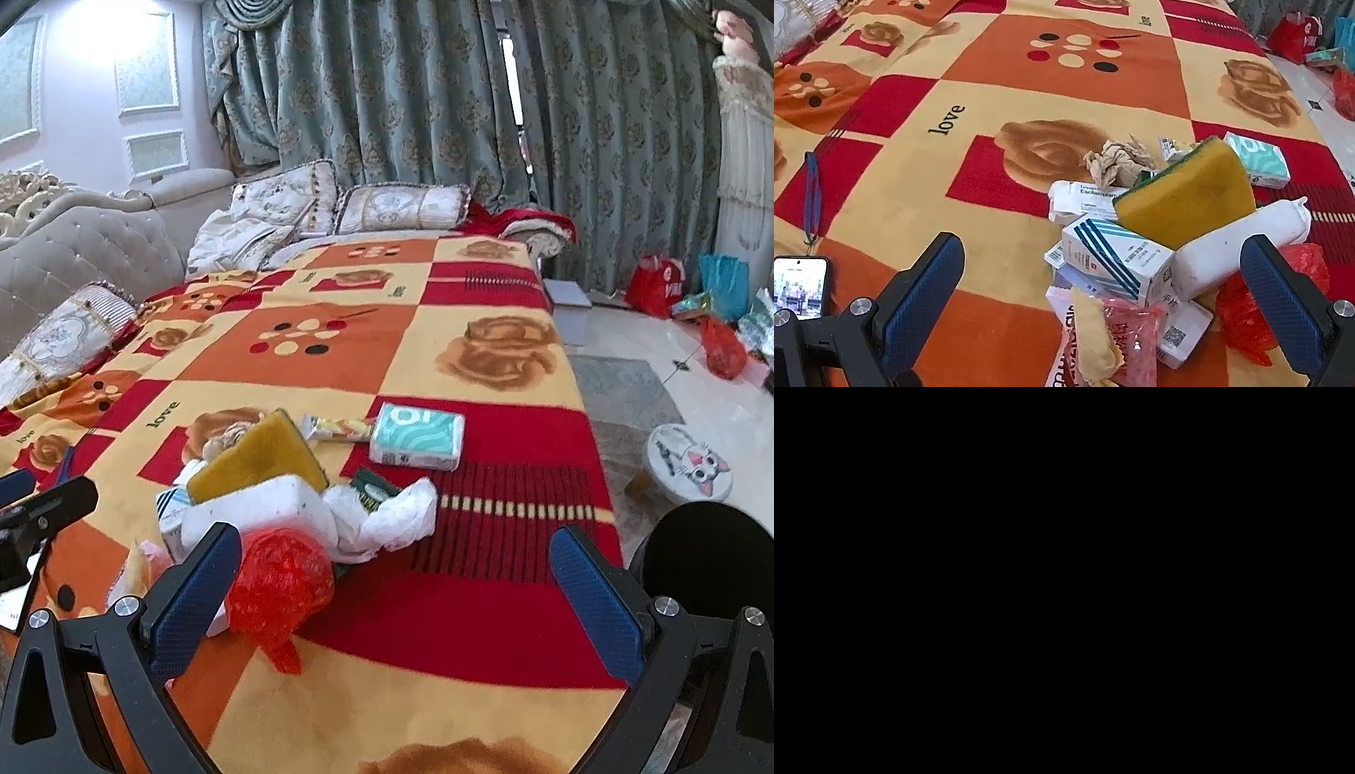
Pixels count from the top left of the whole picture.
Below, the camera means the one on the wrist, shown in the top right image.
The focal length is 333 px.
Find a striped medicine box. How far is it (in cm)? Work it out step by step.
Location: (1117, 255)
Endpoints: (1108, 289), (1135, 233)
Span in pixels = √((1135 - 1108)² + (289 - 233)²) = 62 px
Actual span ≈ 3.9 cm
Depth = focal length · actual span / span in pixels = 333 · 3.9 / 62 = 20.9 cm
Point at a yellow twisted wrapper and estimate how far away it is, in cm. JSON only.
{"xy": [1101, 356], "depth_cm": 15.6}
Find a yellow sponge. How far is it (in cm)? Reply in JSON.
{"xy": [1187, 193], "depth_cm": 22.1}
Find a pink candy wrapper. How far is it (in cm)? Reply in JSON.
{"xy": [1126, 366], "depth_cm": 17.1}
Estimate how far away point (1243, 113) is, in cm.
43.2
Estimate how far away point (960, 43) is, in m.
0.484
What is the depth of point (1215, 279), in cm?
17.1
